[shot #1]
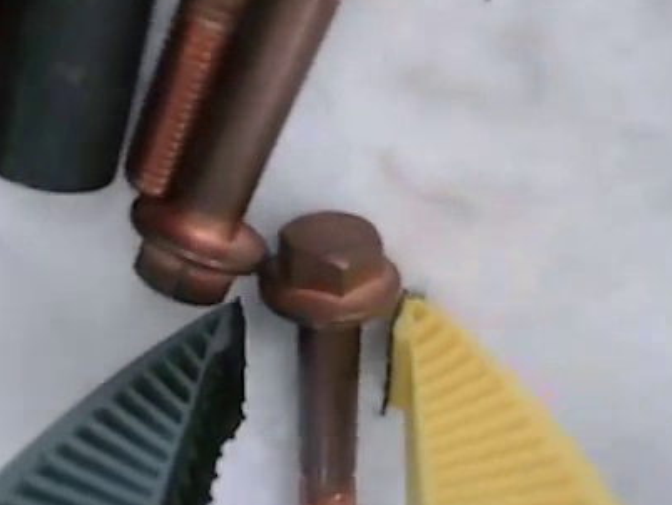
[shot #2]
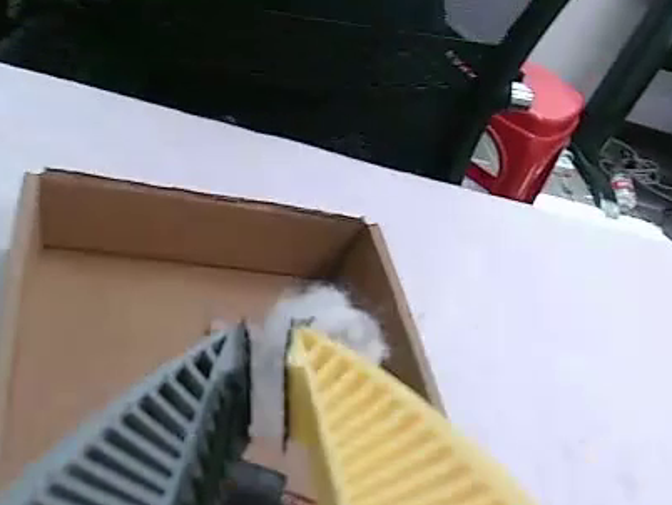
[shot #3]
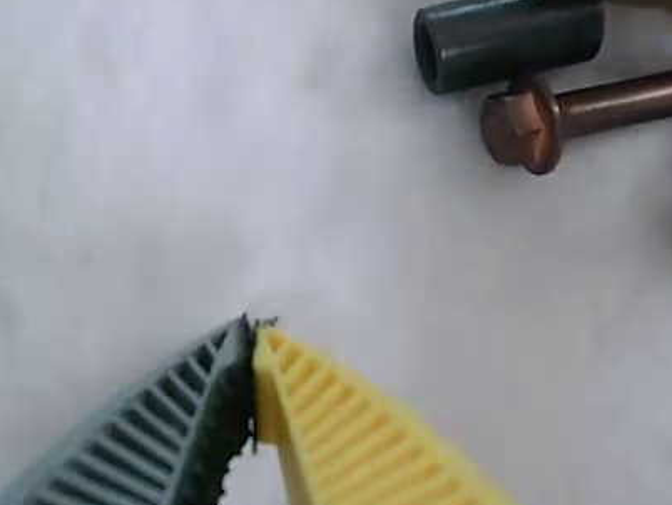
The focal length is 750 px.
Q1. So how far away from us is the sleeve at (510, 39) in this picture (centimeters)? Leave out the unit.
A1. 14.9

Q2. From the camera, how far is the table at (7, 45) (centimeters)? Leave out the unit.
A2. 15.7

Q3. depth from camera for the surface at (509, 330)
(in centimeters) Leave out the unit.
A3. 15.6

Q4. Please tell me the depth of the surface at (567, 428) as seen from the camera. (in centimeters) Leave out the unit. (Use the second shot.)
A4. 35.6

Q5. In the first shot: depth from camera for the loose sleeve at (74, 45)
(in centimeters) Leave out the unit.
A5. 9.4

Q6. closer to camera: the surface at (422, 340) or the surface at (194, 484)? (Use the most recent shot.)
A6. surface at (194, 484)

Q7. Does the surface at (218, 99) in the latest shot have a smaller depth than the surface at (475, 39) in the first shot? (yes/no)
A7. No.

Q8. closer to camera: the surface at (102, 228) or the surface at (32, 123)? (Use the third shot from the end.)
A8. surface at (32, 123)

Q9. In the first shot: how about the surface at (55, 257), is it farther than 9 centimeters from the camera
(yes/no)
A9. Yes.

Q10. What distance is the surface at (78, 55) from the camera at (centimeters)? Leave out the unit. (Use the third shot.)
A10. 15.7

